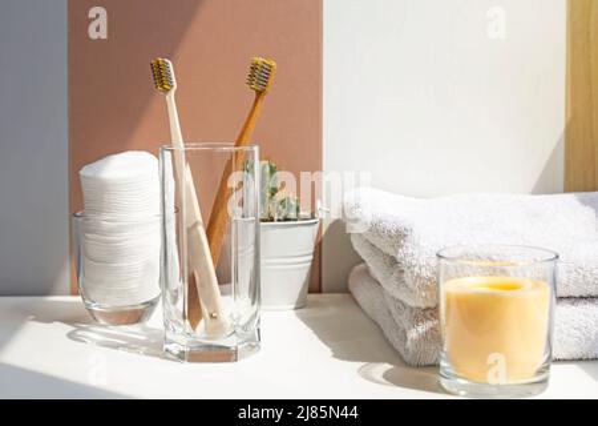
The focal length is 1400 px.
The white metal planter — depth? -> about 104.8 centimeters
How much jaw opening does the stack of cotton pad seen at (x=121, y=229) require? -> about 5.6 centimeters
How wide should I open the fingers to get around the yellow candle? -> about 7.3 centimeters
